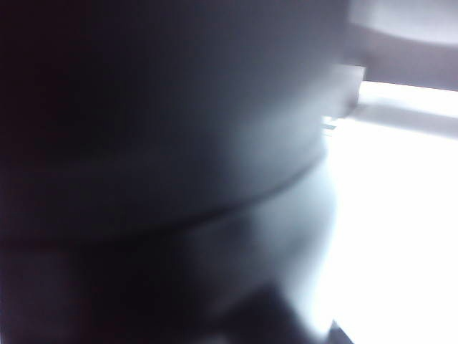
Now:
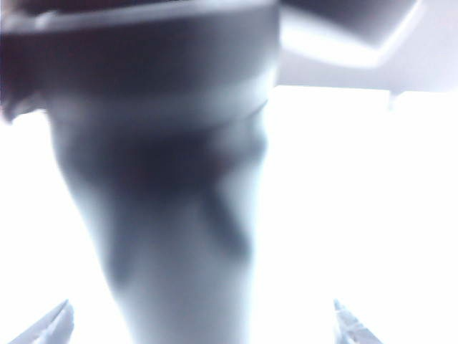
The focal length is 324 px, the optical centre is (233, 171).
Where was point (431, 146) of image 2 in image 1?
out of view
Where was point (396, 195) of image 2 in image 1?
out of view
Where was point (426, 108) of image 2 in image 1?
out of view
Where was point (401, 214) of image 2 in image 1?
out of view
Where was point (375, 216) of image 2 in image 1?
out of view
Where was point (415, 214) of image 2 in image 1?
out of view
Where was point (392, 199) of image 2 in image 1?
out of view
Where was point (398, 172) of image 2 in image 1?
out of view
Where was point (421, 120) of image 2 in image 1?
out of view
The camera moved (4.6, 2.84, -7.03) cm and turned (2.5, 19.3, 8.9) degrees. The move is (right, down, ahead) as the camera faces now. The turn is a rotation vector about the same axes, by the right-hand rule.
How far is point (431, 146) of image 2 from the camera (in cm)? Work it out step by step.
Same point in image 1: out of view, so can't triangulate
Depth ≈ 43.3 cm
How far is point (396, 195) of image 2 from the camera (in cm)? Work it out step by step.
Same point in image 1: out of view, so can't triangulate
Depth ≈ 34.2 cm
